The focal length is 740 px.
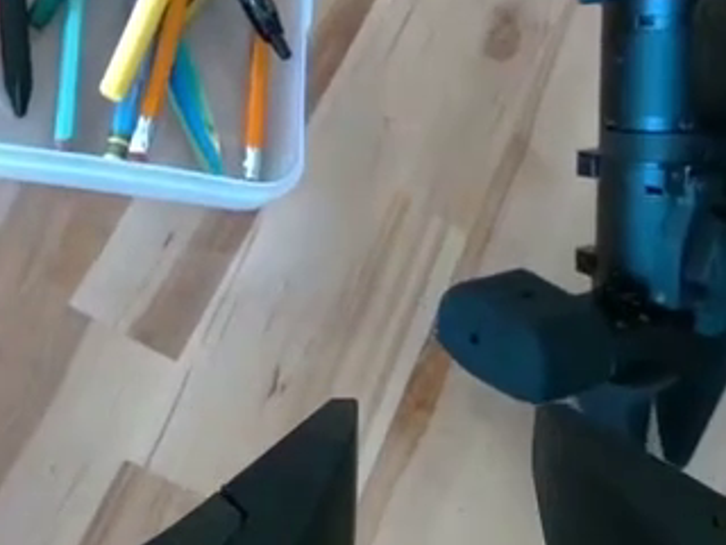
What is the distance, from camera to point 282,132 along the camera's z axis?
30.7 centimetres

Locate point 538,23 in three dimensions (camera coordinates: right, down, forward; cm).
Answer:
(9.2, -13.0, 38.8)

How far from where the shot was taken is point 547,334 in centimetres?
24.4

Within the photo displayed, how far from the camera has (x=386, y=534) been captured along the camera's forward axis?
287 mm

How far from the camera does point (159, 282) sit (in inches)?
11.15

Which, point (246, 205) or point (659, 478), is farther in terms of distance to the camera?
point (246, 205)

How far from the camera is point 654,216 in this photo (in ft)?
0.84

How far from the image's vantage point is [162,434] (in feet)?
0.88

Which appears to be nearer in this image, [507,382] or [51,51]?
[507,382]

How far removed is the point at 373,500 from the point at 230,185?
0.13m

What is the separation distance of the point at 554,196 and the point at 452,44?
9.0 cm

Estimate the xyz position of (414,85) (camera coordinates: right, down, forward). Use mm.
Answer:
(24, -87, 349)

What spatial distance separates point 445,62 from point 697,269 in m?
0.16

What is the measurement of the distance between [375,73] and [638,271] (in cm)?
15.3

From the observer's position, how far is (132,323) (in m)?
0.28

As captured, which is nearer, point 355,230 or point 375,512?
point 375,512

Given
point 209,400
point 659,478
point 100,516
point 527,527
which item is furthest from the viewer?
point 527,527

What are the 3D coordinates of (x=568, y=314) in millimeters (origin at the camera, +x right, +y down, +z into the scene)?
(71, 15, 252)

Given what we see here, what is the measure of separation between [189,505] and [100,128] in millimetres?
147

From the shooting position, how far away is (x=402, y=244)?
0.33 meters

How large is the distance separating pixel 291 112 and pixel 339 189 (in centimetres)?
3.9

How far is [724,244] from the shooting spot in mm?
244

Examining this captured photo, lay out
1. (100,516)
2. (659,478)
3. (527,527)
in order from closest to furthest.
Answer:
(659,478)
(100,516)
(527,527)
